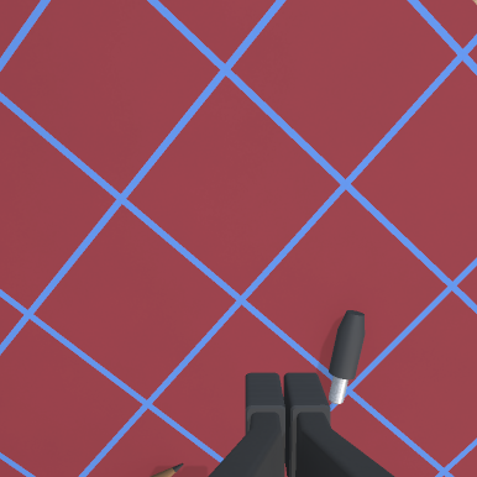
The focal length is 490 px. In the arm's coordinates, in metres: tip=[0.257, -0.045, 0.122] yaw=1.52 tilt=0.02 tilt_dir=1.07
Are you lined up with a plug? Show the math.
Plug: pixel (346, 354)
Where the gripper would land: (270, 355)
Gap right in the image ≈ 0.026 m
Gap up in the image ≈ 0.004 m
Image right, in the arm's axes = (cos(yaw), sin(yaw)) = (cos(1.52), sin(1.52)) = (0.051, 0.999)
Image up, in the arm's axes = (-sin(yaw), cos(yaw)) = (-0.999, 0.051)
Move = gap right × image right + gap up × image up = 0.026 × (0.051, 0.999) + 0.004 × (-0.999, 0.051) = (-0.003, 0.026) m
Goal = tip + move = (0.257, -0.045) + (-0.003, 0.026) = (0.254, -0.019) m
Length of the move = √((-0.003)² + 0.026²) = 0.026 m
Lined up (within 0.02 m)? 0.026 ≥ 0.02, so no
